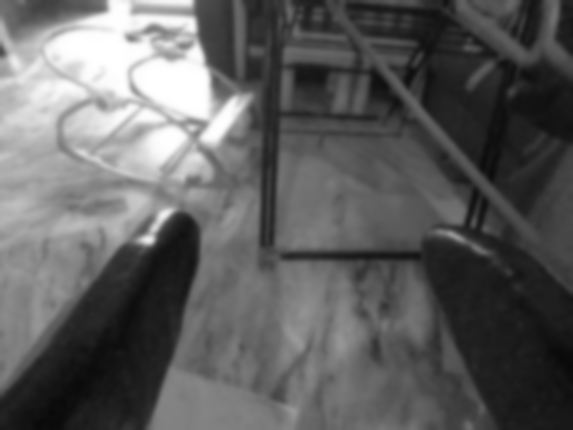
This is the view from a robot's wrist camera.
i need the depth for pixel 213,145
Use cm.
102.6 centimeters.
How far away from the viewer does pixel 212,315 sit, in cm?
84.5 centimeters.
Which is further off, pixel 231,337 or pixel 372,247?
Pixel 372,247.
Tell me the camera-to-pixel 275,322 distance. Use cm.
85.0 centimeters.
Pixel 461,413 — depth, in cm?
75.3 centimeters.
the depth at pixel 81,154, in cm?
112.9 centimeters.
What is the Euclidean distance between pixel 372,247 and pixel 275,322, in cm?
36.8 centimeters.
